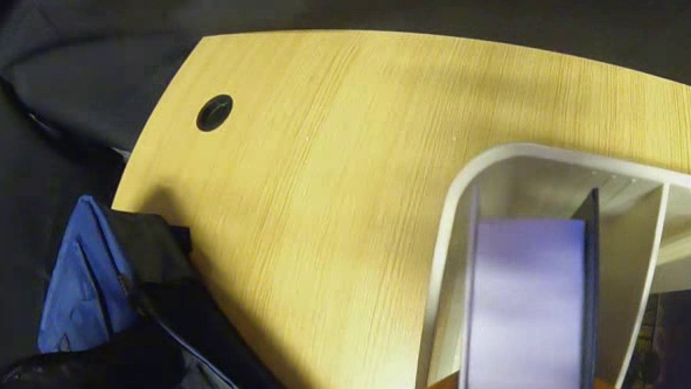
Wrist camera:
the spot at pixel column 557, row 143 depth value	30.0 cm
distance from camera to the spot at pixel column 306, row 247	34.7 cm
camera-to-spot at pixel column 667, row 140 distance	26.0 cm
direct distance the spot at pixel column 306, row 247–the spot at pixel column 384, row 202	8.7 cm
lens-to-spot at pixel column 319, row 160 distance	37.3 cm
